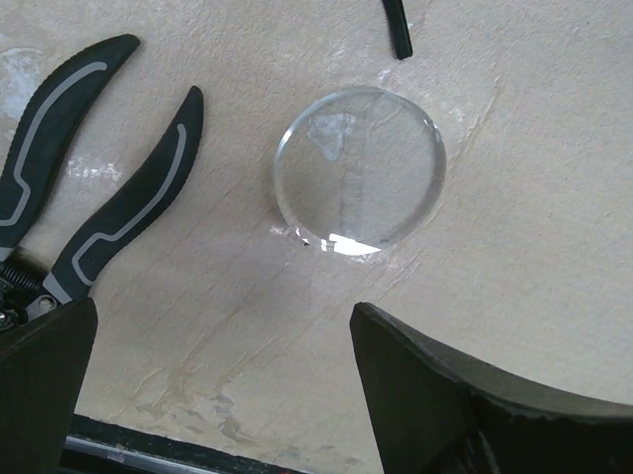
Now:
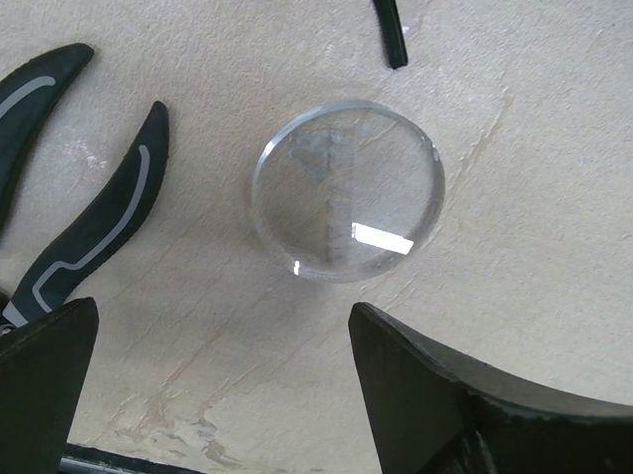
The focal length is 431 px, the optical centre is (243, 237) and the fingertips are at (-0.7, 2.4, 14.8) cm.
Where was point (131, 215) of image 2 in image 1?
[166, 189]
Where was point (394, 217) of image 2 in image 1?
[400, 194]
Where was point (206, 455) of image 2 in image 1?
[223, 432]
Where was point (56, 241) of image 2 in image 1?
[96, 214]
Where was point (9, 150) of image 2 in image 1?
[61, 128]
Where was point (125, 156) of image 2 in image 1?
[163, 135]
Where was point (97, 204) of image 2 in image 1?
[136, 179]
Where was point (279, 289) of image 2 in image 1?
[296, 263]
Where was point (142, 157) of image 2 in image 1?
[179, 135]
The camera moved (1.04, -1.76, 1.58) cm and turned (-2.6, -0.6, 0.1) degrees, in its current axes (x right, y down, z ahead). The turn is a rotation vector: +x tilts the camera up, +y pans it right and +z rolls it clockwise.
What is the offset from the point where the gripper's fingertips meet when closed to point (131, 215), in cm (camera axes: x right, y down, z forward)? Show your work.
Same point in image 1: (166, 189)
Lens distortion: small
With the camera's turn undone = (166, 189) rotated by (2.6, 0.6, -0.1) degrees = (170, 169)
Disparity in y = 169 − 215 = -46 px
Pixels from centre = 169 − 237 = -68 px
Depth = (focal length × move down − pixels from centre × move ahead) / disparity = (431 × (-1.76) − (-68) × 1.58) / (-46) = (-758.56 − (-107.44)) / (-46) = -651.12 / (-46) = 14.2 cm
Right of the camera = (x − centre x) × depth / focal length = (131 − 243) × 14.2 / 431 = -3.7 cm
Down from the camera = (y − centre y) × depth / focal length = (215 − 237) × 14.2 / 431 = -0.7 cm
From the fingertips = (right, down, depth) − fingertips = (-3.7, -0.7, 14.2) − (-0.7, 2.4, 14.8) = (-3.0, -3.1, -0.6) cm
Between the fingers? no
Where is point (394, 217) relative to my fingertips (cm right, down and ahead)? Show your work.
Same point in image 1: (400, 194)
Lens distortion: small
With the camera's turn undone = (400, 194) rotated by (2.6, 0.6, -0.1) degrees = (406, 174)
Disparity in y = 174 − 217 = -43 px
Pixels from centre = 174 − 237 = -63 px
Depth = (focal length × move down − pixels from centre × move ahead) / disparity = (431 × (-1.76) − (-63) × 1.58) / (-43) = (-758.56 − (-99.54)) / (-43) = -659.02 / (-43) = 15.3 cm
Right of the camera = (x − centre x) × depth / focal length = (394 − 243) × 15.3 / 431 = 5.4 cm
Down from the camera = (y − centre y) × depth / focal length = (217 − 237) × 15.3 / 431 = -0.7 cm
From the fingertips = (right, down, depth) − fingertips = (5.4, -0.7, 15.3) − (-0.7, 2.4, 14.8) = (6.1, -3.1, 0.5) cm
Between the fingers? no
